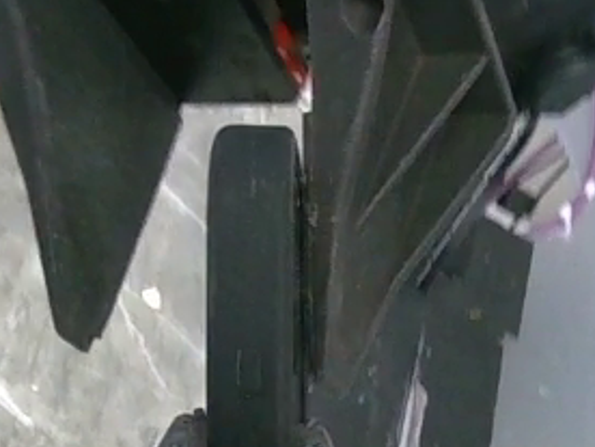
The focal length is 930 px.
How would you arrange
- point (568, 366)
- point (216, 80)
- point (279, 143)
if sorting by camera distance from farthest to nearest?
point (568, 366)
point (216, 80)
point (279, 143)

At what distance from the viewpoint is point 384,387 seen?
45.6 cm

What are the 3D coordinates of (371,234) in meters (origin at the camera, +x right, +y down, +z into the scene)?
(0.016, 0.003, 0.200)

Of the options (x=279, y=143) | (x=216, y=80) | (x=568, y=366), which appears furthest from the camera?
(x=568, y=366)

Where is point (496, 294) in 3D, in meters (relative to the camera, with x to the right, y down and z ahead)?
(0.111, 0.040, 0.517)

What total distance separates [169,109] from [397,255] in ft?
0.295

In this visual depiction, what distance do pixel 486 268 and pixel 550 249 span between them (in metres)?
0.058

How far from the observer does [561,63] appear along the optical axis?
0.432m

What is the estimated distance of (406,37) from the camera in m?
0.205

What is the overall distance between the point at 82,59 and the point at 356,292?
91 millimetres

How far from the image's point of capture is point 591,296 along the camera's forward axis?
21.87 inches

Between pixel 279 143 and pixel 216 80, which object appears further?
pixel 216 80

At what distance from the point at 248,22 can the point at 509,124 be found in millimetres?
68

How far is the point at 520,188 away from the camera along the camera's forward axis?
55.8cm

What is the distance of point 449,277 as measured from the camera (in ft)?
1.656

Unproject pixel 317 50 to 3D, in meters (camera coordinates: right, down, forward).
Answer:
(0.004, -0.032, 0.179)

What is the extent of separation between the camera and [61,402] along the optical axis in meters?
0.384

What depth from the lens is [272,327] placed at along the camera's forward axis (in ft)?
0.410

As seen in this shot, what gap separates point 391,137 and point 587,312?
385 mm

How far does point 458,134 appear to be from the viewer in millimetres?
222

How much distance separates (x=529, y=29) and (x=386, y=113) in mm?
251

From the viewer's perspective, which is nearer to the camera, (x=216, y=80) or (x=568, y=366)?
(x=216, y=80)
